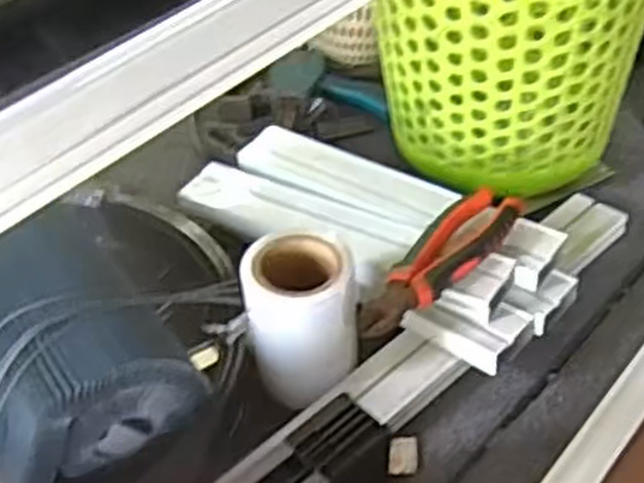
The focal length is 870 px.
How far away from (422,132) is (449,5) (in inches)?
5.11

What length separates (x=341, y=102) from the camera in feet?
2.684

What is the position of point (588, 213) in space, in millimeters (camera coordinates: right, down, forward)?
(209, -22, 684)

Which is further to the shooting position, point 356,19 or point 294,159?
point 356,19

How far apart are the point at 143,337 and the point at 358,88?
0.397 metres

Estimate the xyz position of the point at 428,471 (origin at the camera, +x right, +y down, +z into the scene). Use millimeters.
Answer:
(66, 144, 543)

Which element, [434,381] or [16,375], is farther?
[434,381]

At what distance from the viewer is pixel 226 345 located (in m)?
0.549

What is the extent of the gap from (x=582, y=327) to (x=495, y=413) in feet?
0.334

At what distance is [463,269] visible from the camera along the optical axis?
22.84 inches

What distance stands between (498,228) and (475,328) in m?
0.074

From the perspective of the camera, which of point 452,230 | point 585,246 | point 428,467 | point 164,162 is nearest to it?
point 428,467

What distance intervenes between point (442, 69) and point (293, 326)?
0.234 meters

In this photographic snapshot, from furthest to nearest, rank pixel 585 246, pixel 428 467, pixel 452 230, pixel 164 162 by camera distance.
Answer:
pixel 164 162 > pixel 585 246 > pixel 452 230 > pixel 428 467

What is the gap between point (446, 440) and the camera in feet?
1.835

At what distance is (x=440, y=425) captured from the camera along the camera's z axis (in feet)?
1.858

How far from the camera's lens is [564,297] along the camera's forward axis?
23.43 inches

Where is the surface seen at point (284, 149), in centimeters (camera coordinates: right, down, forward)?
(-3.2, -7.8, 73.2)

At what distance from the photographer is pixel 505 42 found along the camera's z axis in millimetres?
598

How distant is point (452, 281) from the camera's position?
0.575 meters

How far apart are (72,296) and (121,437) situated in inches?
3.57

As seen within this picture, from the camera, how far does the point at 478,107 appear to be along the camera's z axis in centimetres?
64.8

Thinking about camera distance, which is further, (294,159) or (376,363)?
(294,159)
